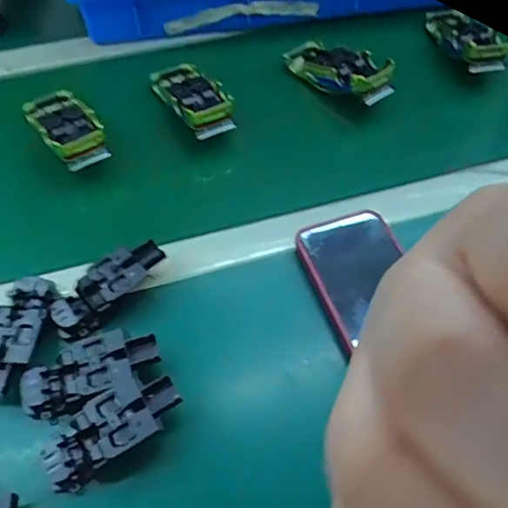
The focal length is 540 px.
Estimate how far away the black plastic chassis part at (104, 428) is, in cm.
36.9
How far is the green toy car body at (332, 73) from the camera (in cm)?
57.5
